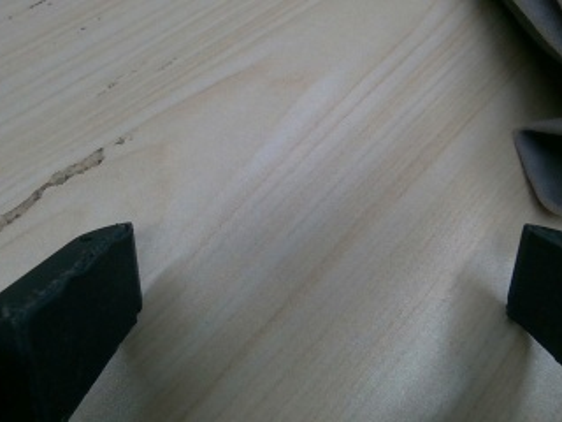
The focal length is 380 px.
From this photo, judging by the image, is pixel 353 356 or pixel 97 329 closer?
pixel 97 329

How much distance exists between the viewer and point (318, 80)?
137 millimetres

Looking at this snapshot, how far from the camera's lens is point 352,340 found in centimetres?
9.9

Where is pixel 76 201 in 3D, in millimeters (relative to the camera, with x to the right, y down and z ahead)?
(-62, -3, 118)

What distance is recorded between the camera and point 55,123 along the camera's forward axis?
0.130m

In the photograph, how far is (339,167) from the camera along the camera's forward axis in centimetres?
12.1

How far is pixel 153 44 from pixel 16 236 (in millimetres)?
83

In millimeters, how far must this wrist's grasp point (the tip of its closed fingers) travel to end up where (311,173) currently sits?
21

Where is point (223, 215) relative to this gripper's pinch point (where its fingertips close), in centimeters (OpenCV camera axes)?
(-2.9, -0.6, 0.2)

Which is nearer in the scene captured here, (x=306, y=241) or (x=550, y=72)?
(x=306, y=241)

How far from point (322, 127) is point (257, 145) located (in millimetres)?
23

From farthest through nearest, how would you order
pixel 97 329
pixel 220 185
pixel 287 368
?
pixel 220 185 > pixel 287 368 > pixel 97 329

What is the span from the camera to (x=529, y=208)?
114mm

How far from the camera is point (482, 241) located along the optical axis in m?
0.110

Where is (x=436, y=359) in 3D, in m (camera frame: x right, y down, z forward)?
(0.040, 0.038, 0.097)

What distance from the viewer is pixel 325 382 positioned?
0.095m

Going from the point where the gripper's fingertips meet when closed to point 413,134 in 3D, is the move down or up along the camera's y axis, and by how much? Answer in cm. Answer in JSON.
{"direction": "up", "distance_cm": 3.3}

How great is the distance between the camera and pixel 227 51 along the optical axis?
0.143 meters

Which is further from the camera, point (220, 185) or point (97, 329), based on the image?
point (220, 185)

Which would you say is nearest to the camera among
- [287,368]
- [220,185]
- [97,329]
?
[97,329]

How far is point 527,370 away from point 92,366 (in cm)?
10.2

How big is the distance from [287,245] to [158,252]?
3.7 centimetres

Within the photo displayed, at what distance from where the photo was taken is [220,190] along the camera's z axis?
0.118m

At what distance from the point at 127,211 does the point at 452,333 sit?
9.8 cm

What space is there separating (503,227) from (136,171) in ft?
0.374

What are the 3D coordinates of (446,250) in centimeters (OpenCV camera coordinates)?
(4.8, 1.1, 10.9)

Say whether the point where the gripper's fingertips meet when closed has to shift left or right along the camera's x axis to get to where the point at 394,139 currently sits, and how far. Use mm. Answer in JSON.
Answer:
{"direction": "right", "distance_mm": 25}
